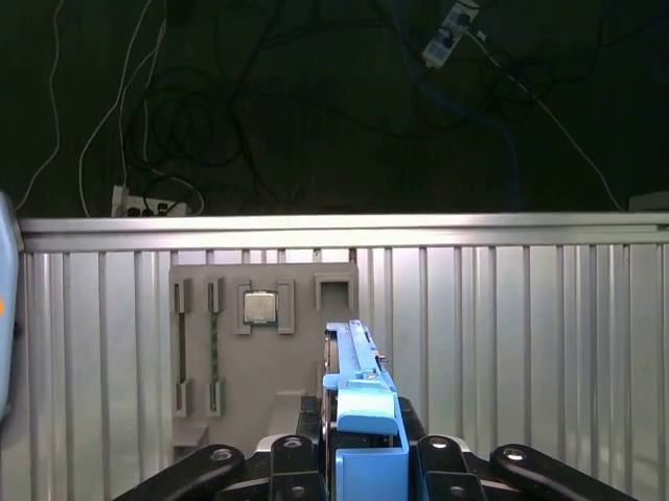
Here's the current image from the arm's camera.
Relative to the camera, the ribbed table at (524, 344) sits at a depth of 47 centimeters.
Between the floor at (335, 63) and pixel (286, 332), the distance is 110 centimeters.
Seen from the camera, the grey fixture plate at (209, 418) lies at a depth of 45 centimeters.
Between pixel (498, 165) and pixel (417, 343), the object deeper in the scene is pixel (498, 165).
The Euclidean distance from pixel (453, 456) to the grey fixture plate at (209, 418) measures 41 centimeters.
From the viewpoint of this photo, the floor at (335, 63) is 130 centimeters away.
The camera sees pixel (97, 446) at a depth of 46 centimeters.
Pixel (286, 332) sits 45 centimeters from the camera.
